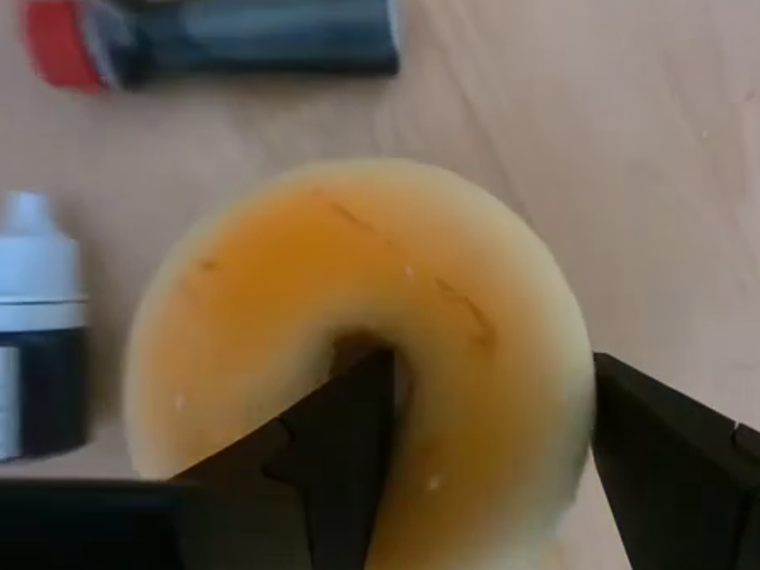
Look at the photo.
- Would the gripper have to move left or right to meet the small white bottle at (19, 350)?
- left
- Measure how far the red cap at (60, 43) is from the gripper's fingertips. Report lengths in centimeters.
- 9.8cm
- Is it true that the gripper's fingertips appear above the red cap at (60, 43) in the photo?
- no
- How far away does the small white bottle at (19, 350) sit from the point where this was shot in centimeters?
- 9.7cm
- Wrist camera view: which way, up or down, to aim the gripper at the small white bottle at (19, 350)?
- up
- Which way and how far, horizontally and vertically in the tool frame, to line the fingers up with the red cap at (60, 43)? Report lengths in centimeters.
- left 7.6cm, then up 6.2cm
